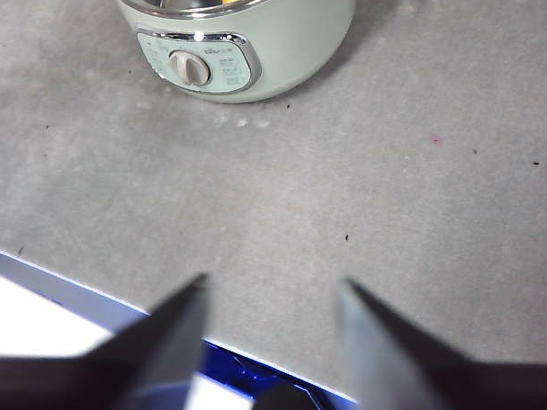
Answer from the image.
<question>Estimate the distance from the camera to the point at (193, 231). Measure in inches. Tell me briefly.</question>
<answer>It's about 16.2 in away.</answer>
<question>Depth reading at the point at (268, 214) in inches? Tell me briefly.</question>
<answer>It's roughly 15.9 in from the lens.</answer>
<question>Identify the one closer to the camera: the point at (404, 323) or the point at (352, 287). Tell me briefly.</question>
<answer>That's the point at (404, 323).</answer>
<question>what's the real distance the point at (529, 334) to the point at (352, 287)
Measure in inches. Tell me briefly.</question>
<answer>They're about 5.6 in apart.</answer>
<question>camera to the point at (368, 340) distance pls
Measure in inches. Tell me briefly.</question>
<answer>It's 3.9 in away.</answer>
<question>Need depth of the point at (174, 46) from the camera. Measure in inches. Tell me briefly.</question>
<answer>I'd say 14.3 in.</answer>
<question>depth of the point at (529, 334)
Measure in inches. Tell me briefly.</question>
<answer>The point at (529, 334) sits about 12.6 in away.</answer>
